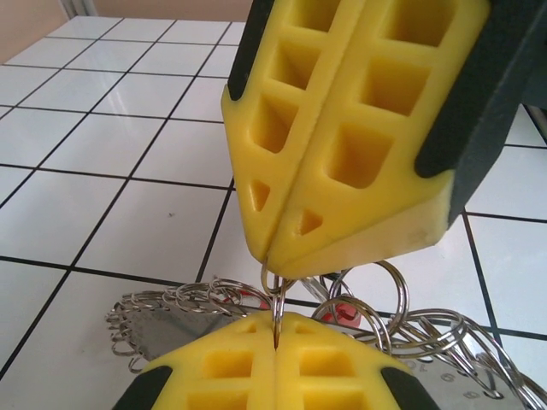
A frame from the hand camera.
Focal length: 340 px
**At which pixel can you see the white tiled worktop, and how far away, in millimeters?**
102,128, 376 mm

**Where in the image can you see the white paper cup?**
Can't see any white paper cup

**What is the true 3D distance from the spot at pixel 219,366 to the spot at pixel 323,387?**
About 26 mm

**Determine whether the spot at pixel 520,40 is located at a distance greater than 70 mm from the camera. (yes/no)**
No

